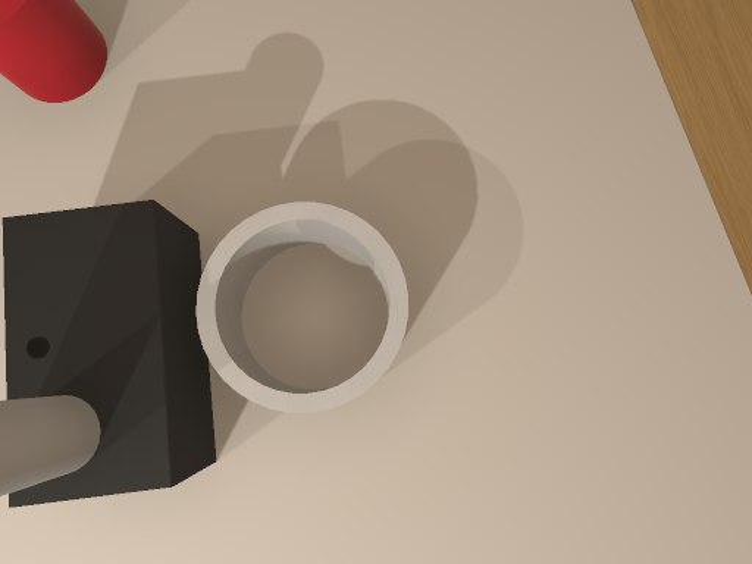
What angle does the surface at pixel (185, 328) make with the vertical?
0 deg
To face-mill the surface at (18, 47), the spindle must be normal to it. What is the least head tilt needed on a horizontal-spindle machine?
0 deg
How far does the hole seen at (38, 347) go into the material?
0.9 centimeters
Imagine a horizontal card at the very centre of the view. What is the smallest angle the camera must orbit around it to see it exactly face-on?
9 deg
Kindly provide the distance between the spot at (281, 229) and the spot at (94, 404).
10.6 centimeters
